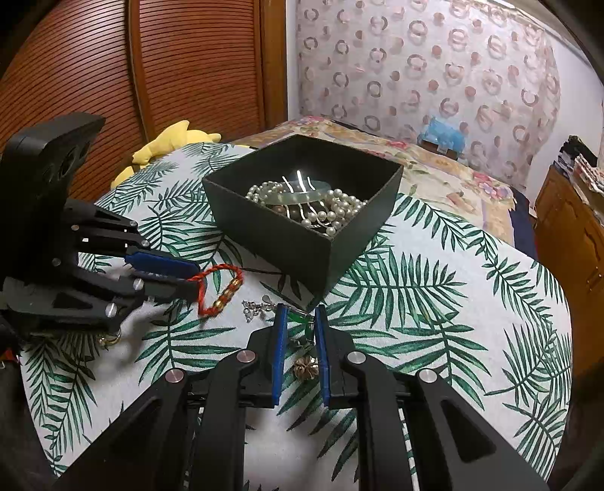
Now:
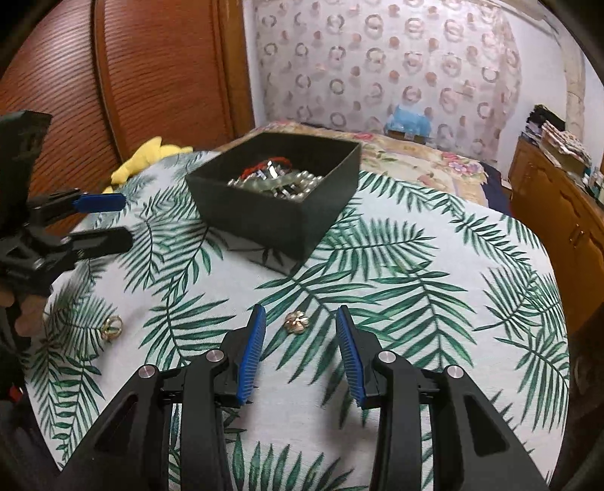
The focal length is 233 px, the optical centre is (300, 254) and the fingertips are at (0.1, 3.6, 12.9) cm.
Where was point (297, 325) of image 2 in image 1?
[306, 372]
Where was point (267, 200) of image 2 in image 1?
[295, 228]
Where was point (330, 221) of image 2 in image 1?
[358, 251]
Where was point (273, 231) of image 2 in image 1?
[295, 258]
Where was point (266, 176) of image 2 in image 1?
[293, 190]
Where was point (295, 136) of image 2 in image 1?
[330, 146]
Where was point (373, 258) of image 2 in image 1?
[399, 303]
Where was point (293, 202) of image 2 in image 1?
[324, 237]
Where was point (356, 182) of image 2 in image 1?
[391, 207]
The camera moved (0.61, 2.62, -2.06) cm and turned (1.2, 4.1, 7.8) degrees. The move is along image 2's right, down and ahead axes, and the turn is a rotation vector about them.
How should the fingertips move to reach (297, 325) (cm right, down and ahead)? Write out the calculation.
Match in image 1: (306, 372)
Lens distortion: too large to triangulate
Estimated depth ≈ 14.4 cm
Right of the camera = (x - centre x) · depth / focal length = (297 - 300) · 14.4 / 233 = -0.2 cm
Down from the camera = (y - centre y) · depth / focal length = (325 - 254) · 14.4 / 233 = 4.4 cm
From the fingertips = (right, down, depth) - fingertips = (-0.2, 4.4, 14.4) - (0.1, 3.6, 12.9) = (-0.3, 0.8, 1.5) cm
Between the fingers? maybe
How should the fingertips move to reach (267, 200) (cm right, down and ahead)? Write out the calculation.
Match in image 1: (295, 228)
Lens distortion: small
With the camera's turn undone = (295, 228) rotated by (-1.2, -4.1, -7.8) degrees = (275, 235)
Parallax in y = 235 - 200 = 35 px
Pixels from centre = 235 - 254 = -19 px
Depth = (focal length · move down - pixels from centre · move ahead) / parallax = (233 · 2.62 - (-19) · (-2.06)) / 35 = (610.46 - 39.14) / 35 = 571.32 / 35 = 16.3 cm
Right of the camera ≈ -2.4 cm
Down from the camera ≈ -3.9 cm
From the fingertips = (right, down, depth) - fingertips = (-2.4, -3.9, 16.3) - (0.1, 3.6, 12.9) = (-2.5, -7.5, 3.4) cm
Between the fingers? no
